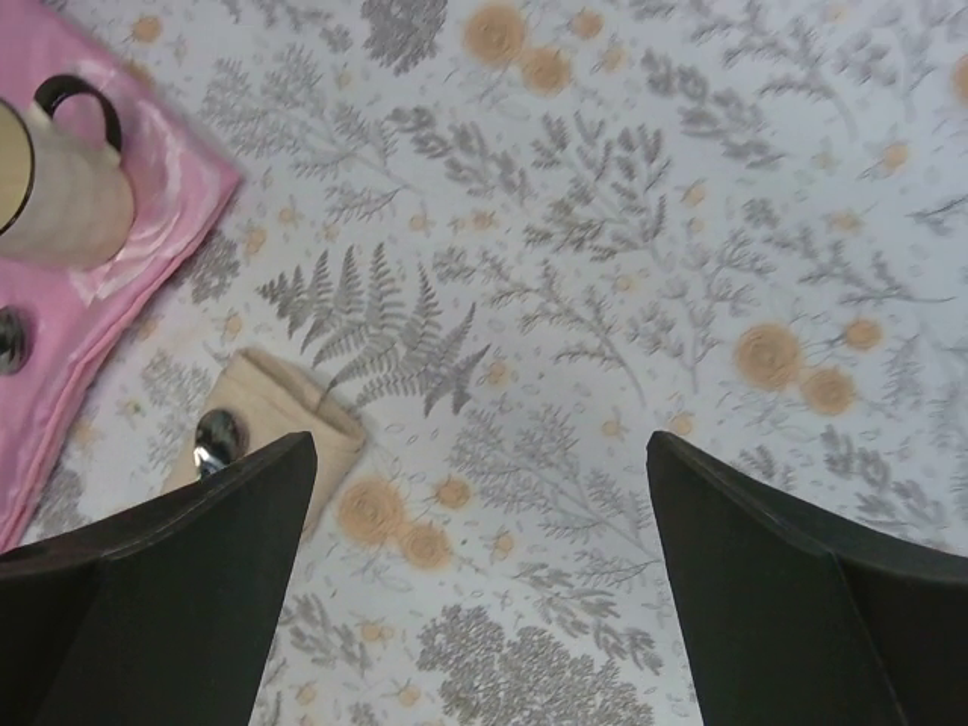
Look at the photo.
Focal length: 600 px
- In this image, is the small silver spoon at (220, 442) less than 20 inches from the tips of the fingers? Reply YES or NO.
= YES.
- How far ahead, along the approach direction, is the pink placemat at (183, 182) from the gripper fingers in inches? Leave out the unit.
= 9.6
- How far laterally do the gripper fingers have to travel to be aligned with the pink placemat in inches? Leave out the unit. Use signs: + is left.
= 7.4
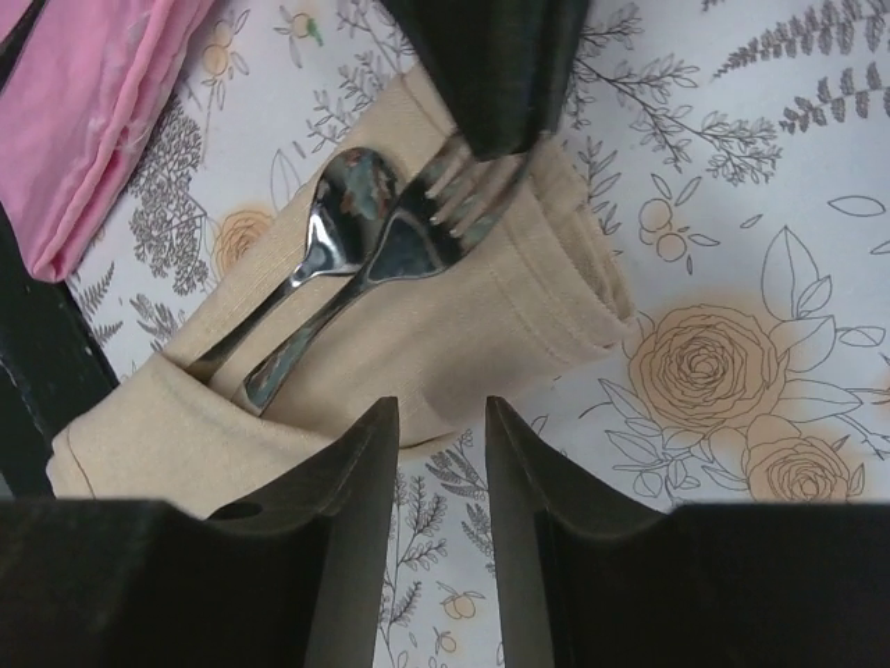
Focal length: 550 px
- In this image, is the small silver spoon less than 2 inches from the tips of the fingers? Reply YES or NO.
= NO.
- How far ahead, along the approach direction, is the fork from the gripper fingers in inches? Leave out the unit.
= 1.0
